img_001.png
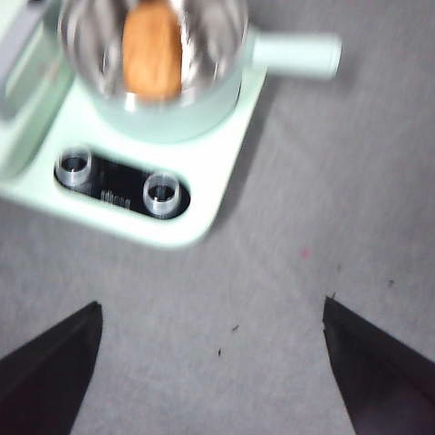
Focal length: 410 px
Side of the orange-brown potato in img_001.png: left.
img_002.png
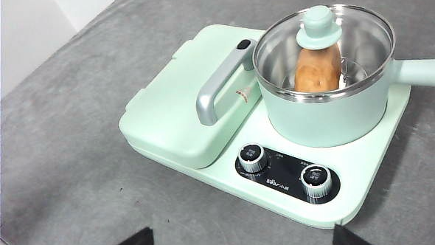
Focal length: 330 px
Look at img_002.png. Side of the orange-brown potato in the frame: right.
